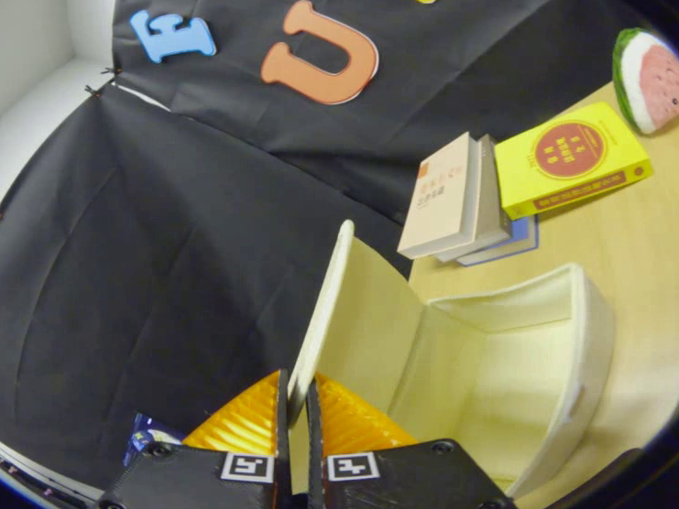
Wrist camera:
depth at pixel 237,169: 967 mm.
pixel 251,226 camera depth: 966 mm.
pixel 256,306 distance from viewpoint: 944 mm.
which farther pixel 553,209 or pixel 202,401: Pixel 202,401.
